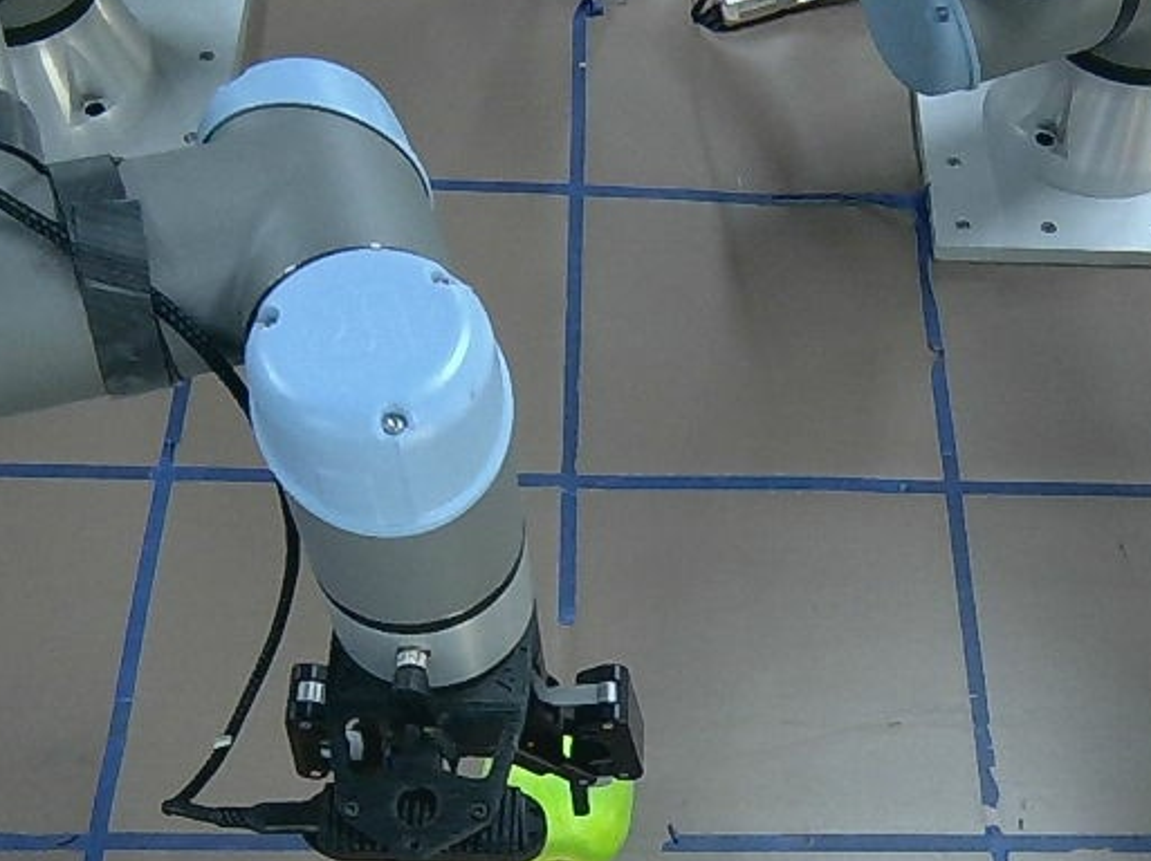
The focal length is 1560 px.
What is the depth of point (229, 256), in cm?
51.5
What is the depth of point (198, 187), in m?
0.516
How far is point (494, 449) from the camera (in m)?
0.485
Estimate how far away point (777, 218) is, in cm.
109.0
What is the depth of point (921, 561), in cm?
95.1
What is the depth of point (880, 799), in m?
0.874
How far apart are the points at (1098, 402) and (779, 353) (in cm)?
21.2
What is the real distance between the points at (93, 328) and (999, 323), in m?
0.679
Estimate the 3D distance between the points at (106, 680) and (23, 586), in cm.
8.3
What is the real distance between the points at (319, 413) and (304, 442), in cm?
1.2
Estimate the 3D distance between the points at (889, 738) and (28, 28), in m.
0.698
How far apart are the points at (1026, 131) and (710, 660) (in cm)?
46.6
